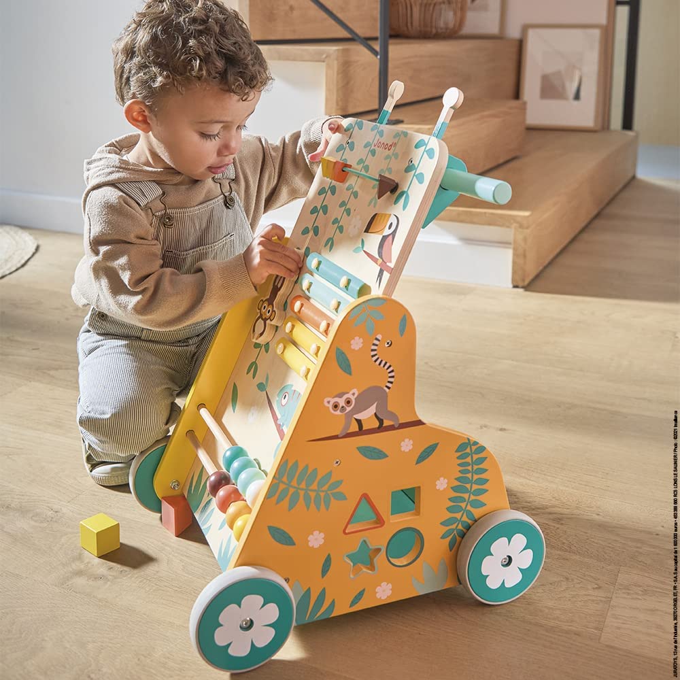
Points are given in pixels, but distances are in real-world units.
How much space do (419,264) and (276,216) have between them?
44cm

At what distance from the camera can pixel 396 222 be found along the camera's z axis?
0.84 m

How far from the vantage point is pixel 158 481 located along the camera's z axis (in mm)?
1063

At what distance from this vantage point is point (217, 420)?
106 cm

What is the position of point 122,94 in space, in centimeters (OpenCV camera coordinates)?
(-26, -30, 99)

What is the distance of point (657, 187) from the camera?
10.5 feet

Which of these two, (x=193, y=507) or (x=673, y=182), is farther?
(x=673, y=182)

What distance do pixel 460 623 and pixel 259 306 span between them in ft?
1.44

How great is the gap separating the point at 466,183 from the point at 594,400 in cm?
72

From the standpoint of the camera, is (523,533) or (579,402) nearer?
(523,533)

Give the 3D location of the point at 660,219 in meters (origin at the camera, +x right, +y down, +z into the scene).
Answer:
(1.04, -0.39, 2.67)

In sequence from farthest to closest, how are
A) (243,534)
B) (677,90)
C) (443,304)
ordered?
(677,90) > (443,304) > (243,534)

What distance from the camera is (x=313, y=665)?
811 mm

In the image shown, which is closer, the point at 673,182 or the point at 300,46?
the point at 300,46

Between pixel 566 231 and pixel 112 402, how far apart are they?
5.31ft

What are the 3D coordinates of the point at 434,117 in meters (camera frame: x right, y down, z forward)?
(0.25, -0.59, 2.19)

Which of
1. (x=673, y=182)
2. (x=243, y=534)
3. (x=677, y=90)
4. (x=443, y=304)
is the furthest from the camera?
(x=677, y=90)

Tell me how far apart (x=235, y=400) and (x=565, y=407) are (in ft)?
2.01

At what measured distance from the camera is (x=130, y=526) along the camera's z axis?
41.5 inches

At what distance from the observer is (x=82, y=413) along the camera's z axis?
1093 mm

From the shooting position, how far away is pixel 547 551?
994mm

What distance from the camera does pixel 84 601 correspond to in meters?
0.90

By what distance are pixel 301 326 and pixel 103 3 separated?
5.78 ft
